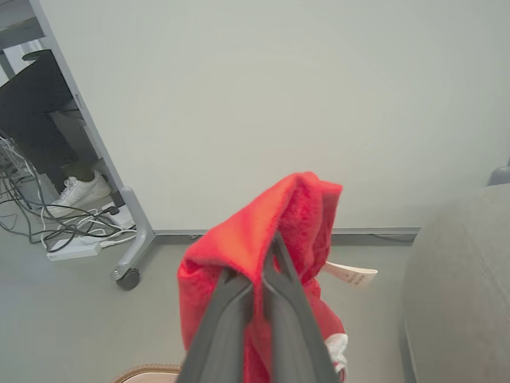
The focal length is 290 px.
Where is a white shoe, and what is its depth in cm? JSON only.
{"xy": [82, 193], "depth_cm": 138.0}
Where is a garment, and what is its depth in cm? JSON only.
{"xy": [292, 209], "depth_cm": 10.0}
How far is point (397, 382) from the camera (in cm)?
52.5
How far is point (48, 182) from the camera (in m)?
1.388
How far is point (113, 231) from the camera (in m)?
1.130
